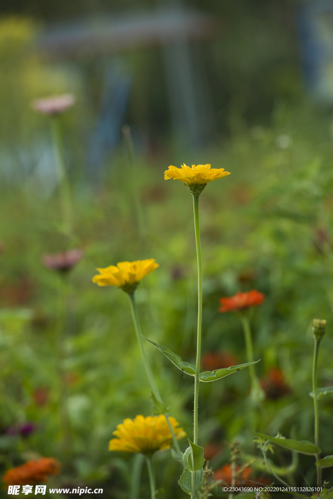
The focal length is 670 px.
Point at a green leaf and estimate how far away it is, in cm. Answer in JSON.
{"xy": [293, 444], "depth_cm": 57.2}
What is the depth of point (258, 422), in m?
0.860
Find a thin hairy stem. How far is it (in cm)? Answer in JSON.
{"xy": [148, 368], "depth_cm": 60.9}
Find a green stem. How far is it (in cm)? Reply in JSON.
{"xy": [199, 316], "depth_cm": 54.4}
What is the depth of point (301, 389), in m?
0.895
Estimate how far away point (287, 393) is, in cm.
89.1
